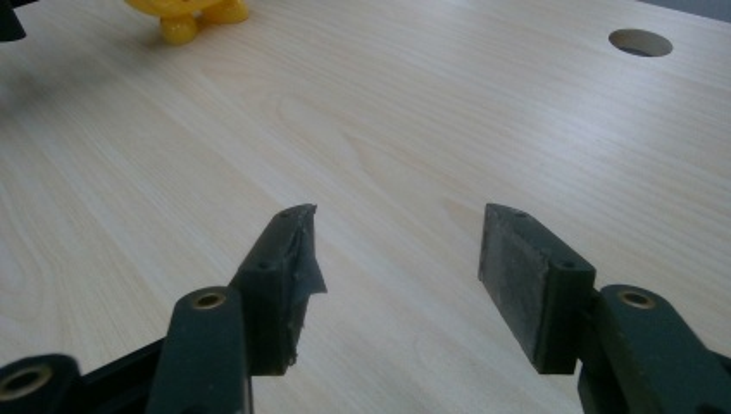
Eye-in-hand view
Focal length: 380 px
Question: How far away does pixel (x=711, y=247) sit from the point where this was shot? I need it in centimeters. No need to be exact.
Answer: 20

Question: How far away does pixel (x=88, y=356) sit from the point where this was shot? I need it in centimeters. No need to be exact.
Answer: 17

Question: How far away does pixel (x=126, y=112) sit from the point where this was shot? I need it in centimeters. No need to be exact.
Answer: 29

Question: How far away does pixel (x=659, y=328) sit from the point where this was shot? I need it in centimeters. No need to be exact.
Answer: 6

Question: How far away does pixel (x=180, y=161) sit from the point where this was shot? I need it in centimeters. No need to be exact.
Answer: 25

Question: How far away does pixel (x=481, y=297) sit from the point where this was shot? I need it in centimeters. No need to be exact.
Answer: 18

